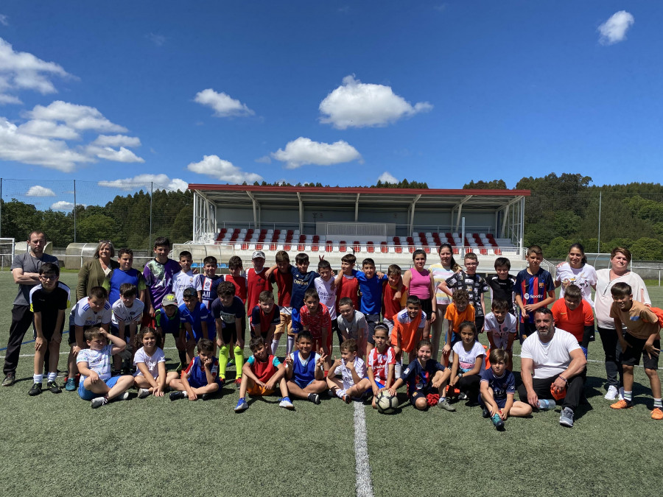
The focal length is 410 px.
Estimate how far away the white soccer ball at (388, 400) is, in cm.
427.7
